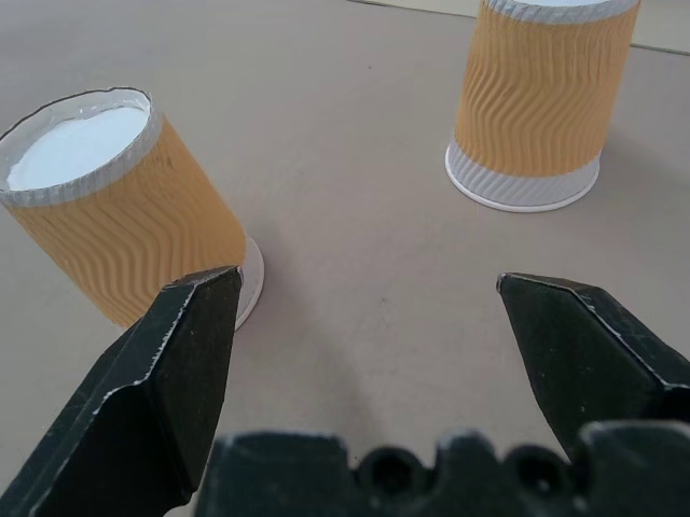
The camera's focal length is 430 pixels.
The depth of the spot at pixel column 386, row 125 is ten inches.
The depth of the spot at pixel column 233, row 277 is four inches.
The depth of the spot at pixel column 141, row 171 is five inches.
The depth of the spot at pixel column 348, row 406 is six inches.
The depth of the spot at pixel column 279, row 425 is six inches.
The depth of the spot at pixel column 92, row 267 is five inches.
